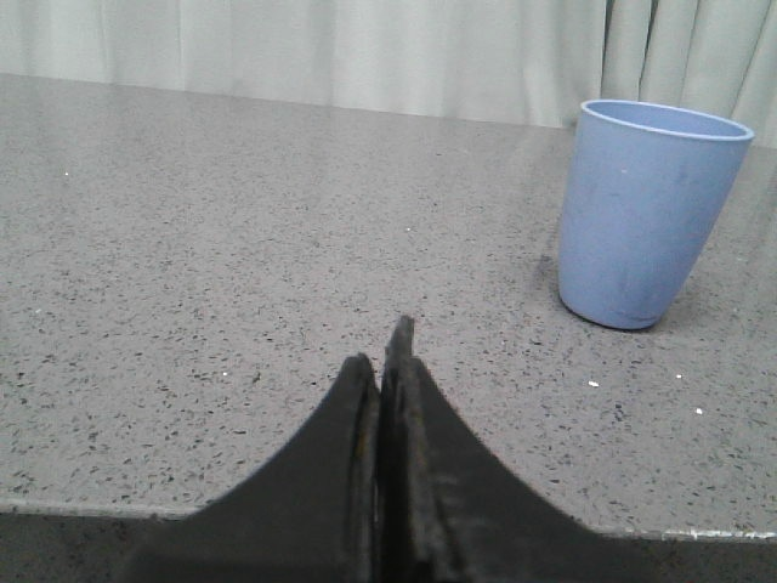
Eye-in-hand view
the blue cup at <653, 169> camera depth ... 0.26 m
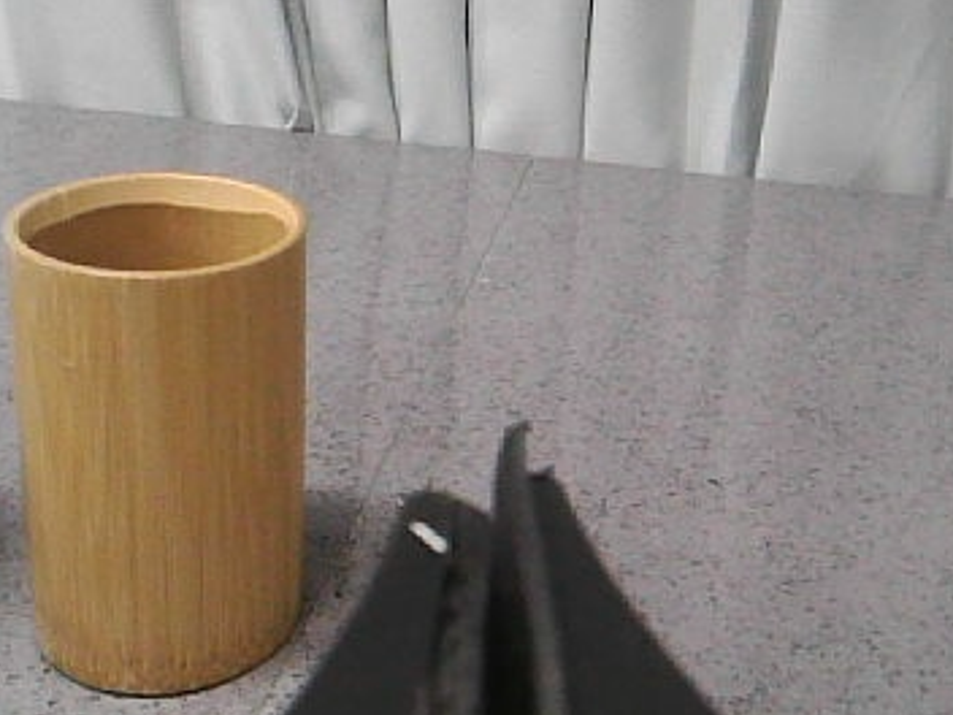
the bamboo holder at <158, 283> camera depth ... 0.34 m
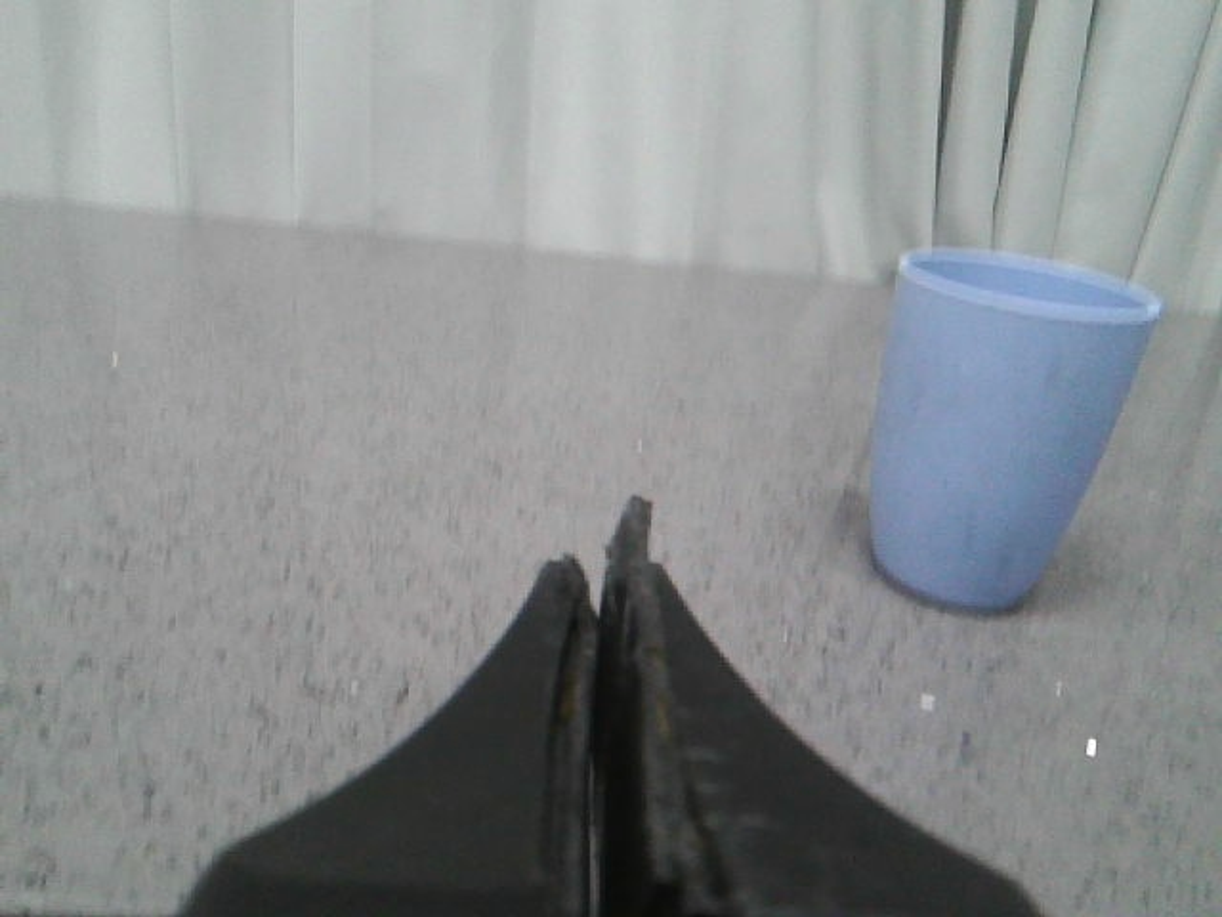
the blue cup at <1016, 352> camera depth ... 0.27 m
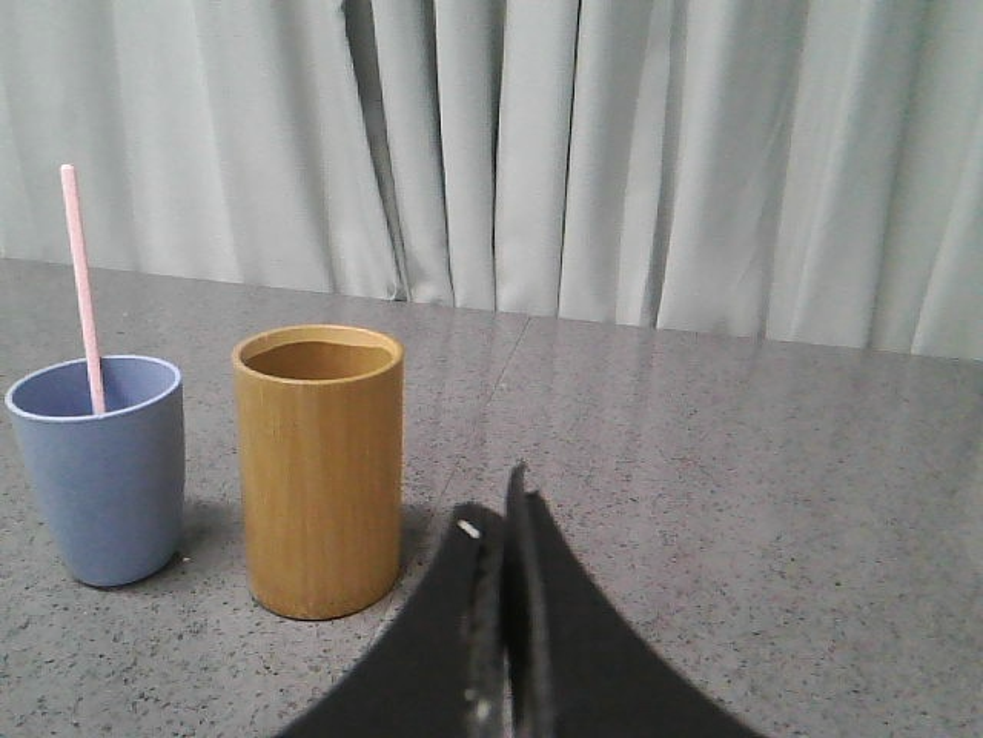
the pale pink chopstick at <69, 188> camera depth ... 0.36 m
